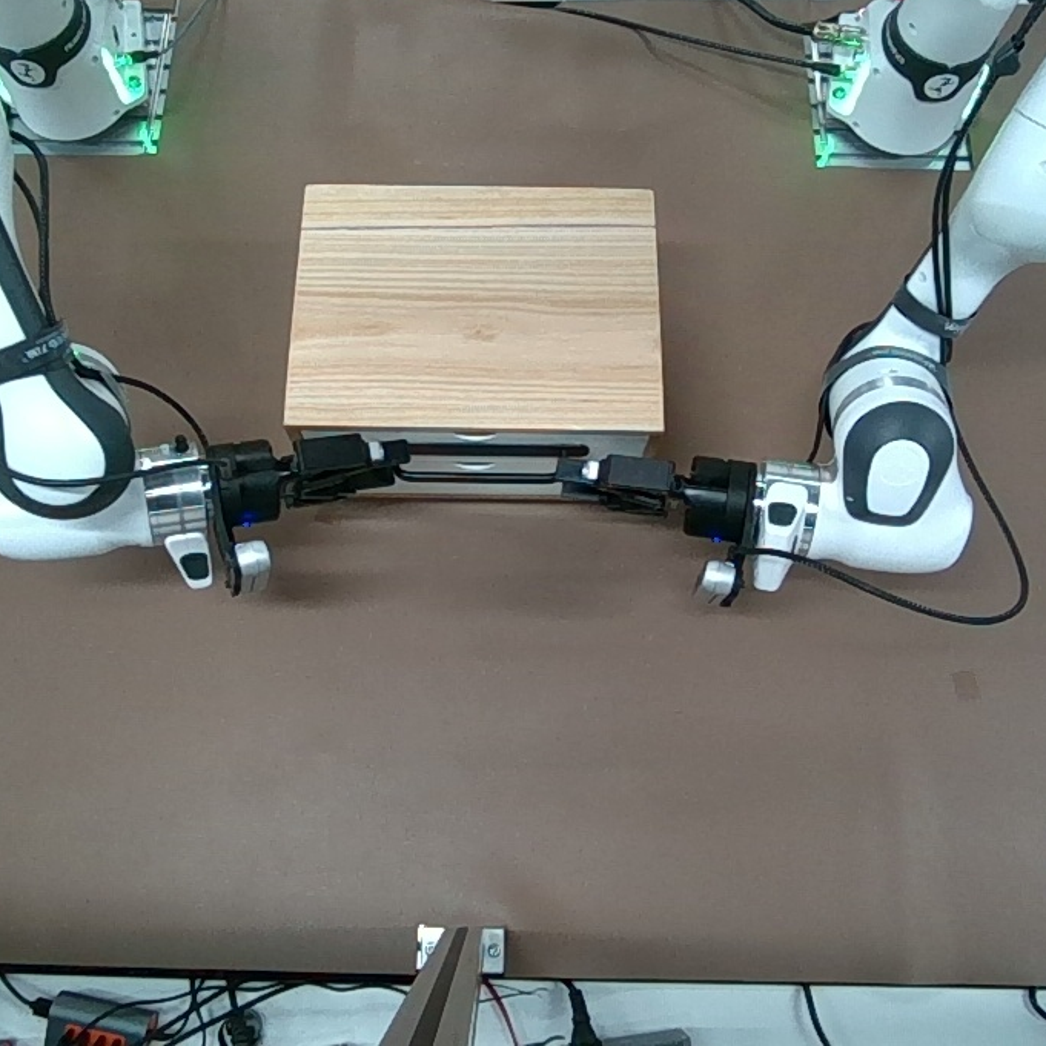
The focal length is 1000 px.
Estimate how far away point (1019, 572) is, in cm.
109.3
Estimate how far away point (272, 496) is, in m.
0.873
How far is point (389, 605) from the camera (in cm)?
107.7
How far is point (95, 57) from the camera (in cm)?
120.0
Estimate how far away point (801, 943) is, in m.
0.968
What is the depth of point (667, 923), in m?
0.970
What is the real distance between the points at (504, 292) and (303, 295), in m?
0.192
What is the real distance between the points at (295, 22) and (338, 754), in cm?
94.8
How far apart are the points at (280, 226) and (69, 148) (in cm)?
30.1
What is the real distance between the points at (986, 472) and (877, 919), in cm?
49.6
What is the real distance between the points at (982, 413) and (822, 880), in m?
0.552
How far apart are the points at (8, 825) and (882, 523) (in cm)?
88.2
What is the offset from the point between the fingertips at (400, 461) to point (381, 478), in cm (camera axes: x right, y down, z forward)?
-2.0, 1.6, 2.6
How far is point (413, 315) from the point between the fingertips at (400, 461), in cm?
13.9
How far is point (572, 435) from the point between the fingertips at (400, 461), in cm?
16.3
